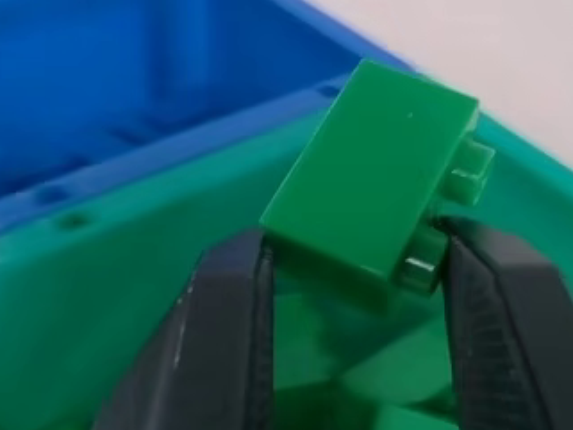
Please tell me the depth of the small green brick at pixel [373, 173] as seen from the camera. Answer in cm.
Answer: 10.0 cm
Please tell me the depth of the spot at pixel [191, 302] as seen from the camera. Answer in cm.
Answer: 7.3 cm
Please tell me the depth of the spot at pixel [291, 65] as seen from the camera. Answer in cm.
Answer: 25.8 cm
Please tell me the depth of the spot at pixel [181, 56] as seen from the camera. Answer in cm.
Answer: 29.7 cm
Please tell me the depth of the spot at pixel [438, 197] as seen from the camera. Answer in cm.
Answer: 10.1 cm
Please tell me the depth of the spot at pixel [156, 338] as seen from the camera. Answer in cm.
Answer: 7.1 cm
What distance separates the spot at pixel [291, 65] from the small green brick at pixel [373, 173] in cm?
Answer: 16.5 cm
